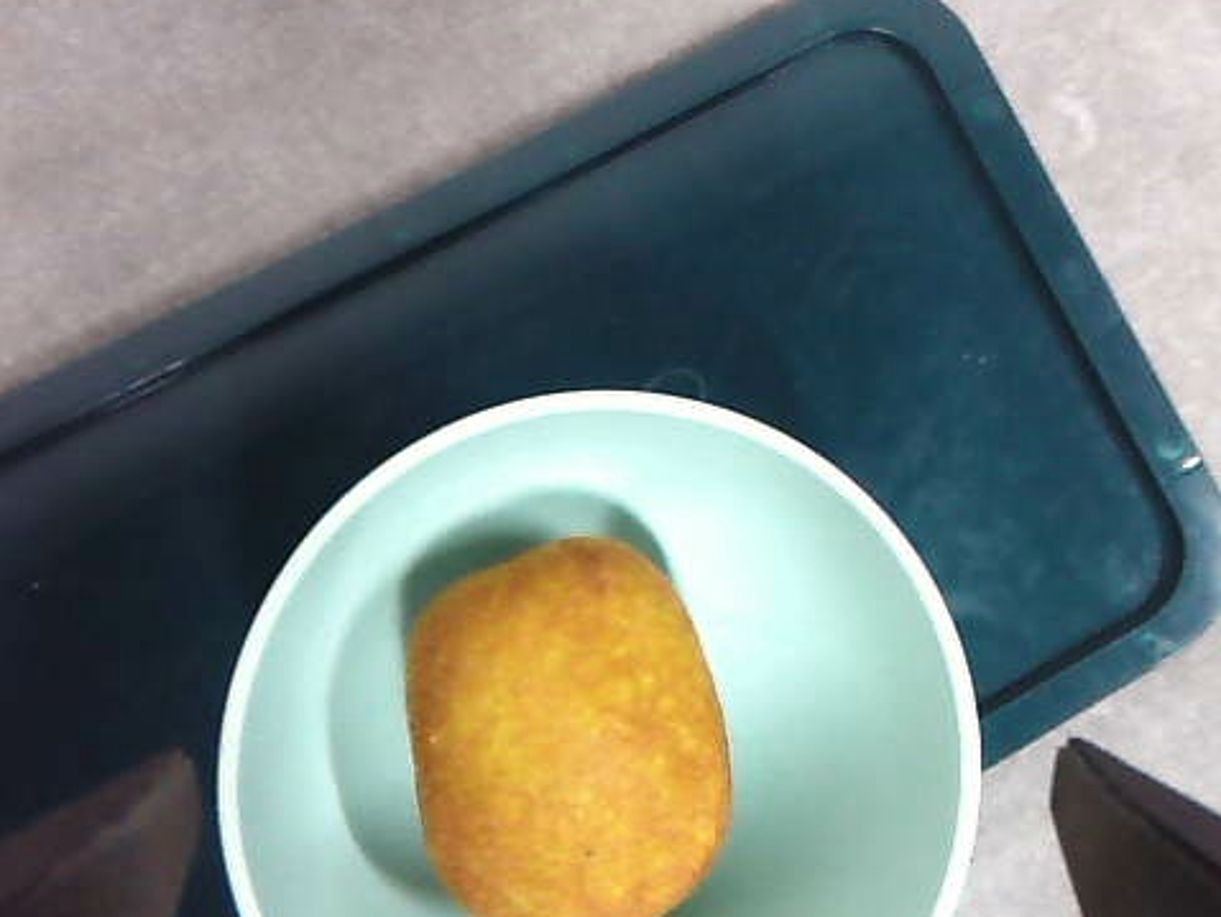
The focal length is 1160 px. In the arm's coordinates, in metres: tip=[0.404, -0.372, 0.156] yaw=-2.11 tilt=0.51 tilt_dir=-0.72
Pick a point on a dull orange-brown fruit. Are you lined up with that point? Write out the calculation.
Dull orange-brown fruit: at (565, 742)
Where the gripper would land: (592, 738)
Gap right in the picture ≈ -0.004 m
Gap up in the picture ≈ 0.000 m
Picture right, in the arm's axes = (cos(yaw), sin(yaw)) = (cos(-2.11), sin(-2.11)) = (-0.513, -0.858)
Picture up, in the arm's axes = (-sin(yaw), cos(yaw)) = (0.858, -0.513)
Move = gap right × picture right + gap up × picture up = -0.004 × (-0.513, -0.858) + 0.000 × (0.858, -0.513) = (0.002, 0.003) m
New position = tip + move = (0.404, -0.372) + (0.002, 0.003) = (0.406, -0.369) m
Length of the move = √(0.002² + 0.003²) = 0.004 m
Lined up (within 0.02 m)? 0.004 < 0.02, so yes
